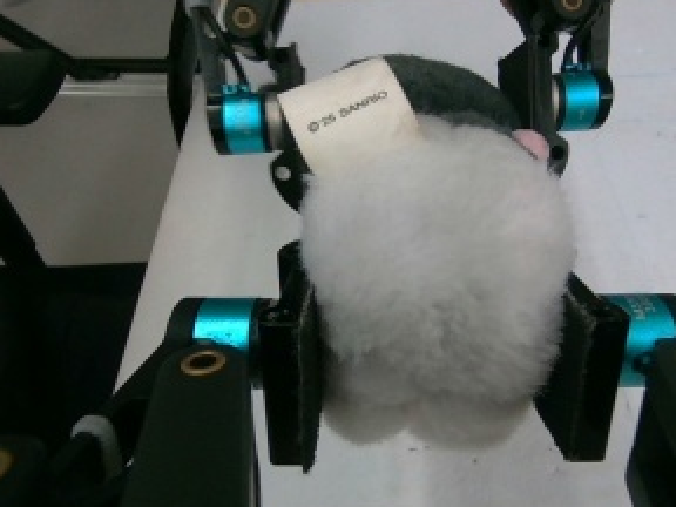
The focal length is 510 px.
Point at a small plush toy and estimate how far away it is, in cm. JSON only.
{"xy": [437, 238], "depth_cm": 7.8}
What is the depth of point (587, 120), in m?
0.131
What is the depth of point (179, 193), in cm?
34.6
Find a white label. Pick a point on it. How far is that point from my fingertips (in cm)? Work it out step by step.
Where the fingertips would meet: at (406, 285), depth ≈ 11.2 cm
White label: at (350, 116), depth ≈ 9.9 cm
Ahead = object depth - fingertip depth = 9.9 - 11.2 = -1.3 cm
Right of the fingertips ≈ -1.2 cm
Down from the fingertips ≈ -3.4 cm
Straight-line distance = √(ahead² + right² + down²) = √((-1.3)² + (-1.2)² + (-3.4)²) = 3.8 cm
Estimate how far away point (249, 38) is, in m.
0.120
